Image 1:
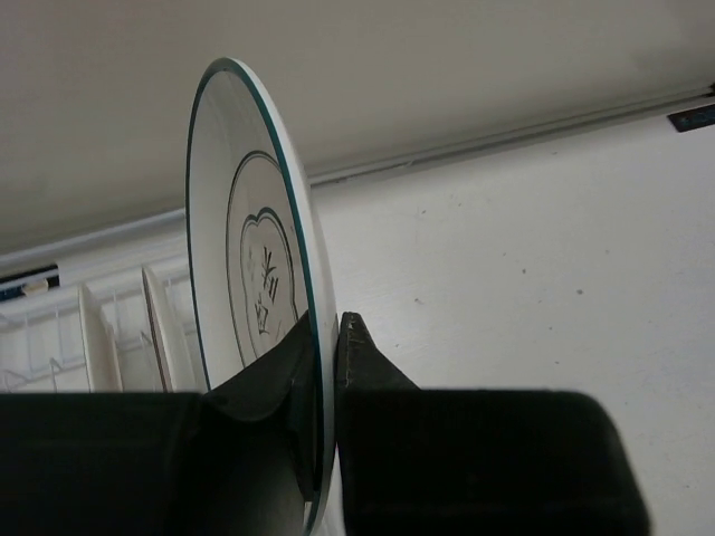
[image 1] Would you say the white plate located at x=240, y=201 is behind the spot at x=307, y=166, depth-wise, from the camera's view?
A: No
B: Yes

A

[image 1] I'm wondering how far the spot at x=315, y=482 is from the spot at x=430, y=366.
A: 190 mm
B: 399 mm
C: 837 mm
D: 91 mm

B

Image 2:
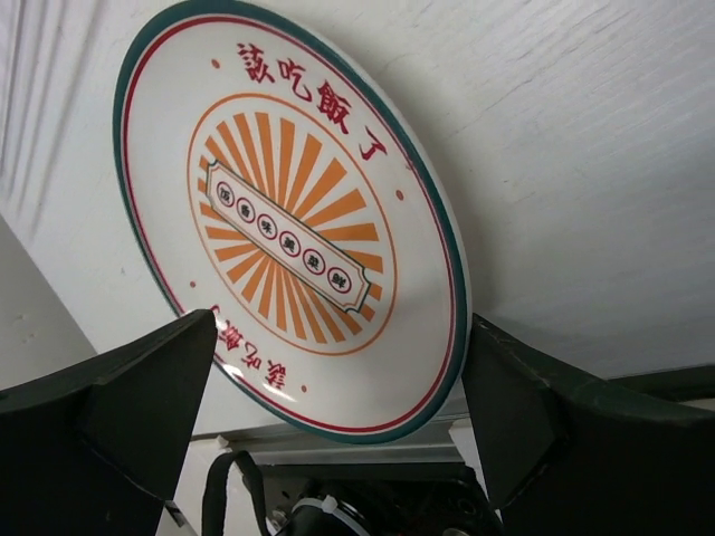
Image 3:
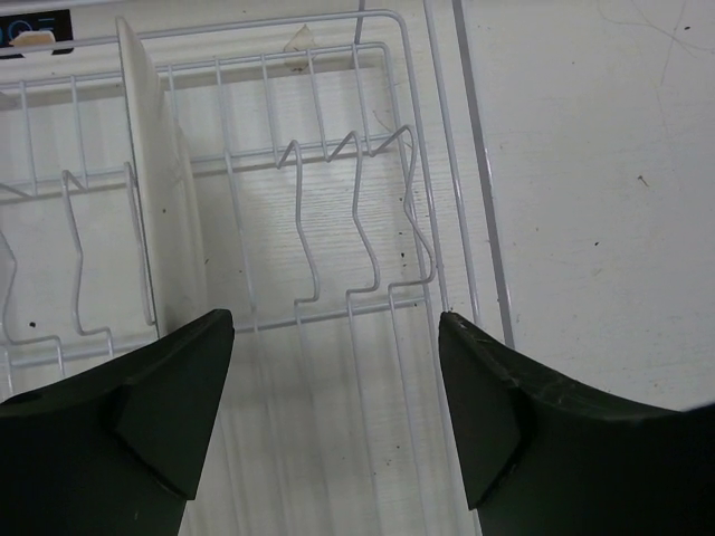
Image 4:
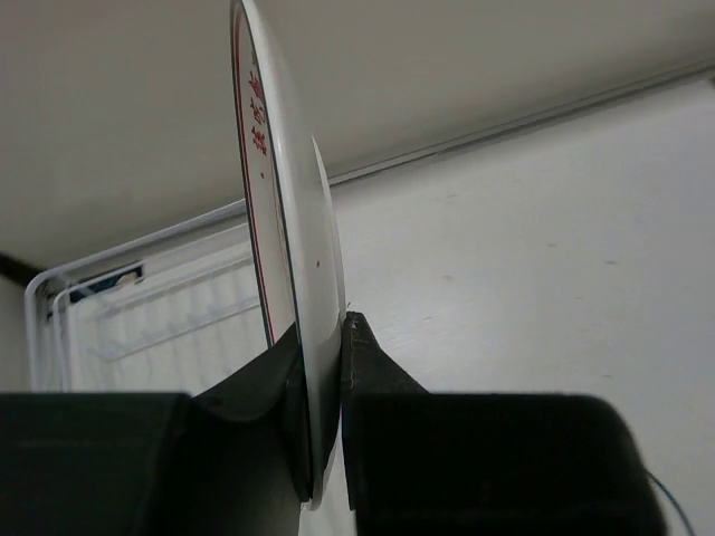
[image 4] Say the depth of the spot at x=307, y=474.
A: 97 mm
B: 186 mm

A

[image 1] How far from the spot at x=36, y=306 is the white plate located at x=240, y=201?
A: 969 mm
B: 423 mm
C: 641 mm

B

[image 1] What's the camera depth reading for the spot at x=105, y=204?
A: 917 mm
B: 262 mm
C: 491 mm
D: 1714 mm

C

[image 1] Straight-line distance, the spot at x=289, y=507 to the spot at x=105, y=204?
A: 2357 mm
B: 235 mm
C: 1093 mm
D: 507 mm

D

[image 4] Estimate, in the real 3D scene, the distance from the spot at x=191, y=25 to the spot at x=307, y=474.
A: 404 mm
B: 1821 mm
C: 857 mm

A

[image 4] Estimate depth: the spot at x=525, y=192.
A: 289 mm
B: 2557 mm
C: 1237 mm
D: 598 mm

D

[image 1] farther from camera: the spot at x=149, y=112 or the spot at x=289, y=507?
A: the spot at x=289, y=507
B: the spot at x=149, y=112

B

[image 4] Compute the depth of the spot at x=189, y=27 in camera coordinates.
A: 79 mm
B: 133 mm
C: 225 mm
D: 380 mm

D

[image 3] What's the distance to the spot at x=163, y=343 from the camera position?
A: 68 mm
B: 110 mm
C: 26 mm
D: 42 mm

B

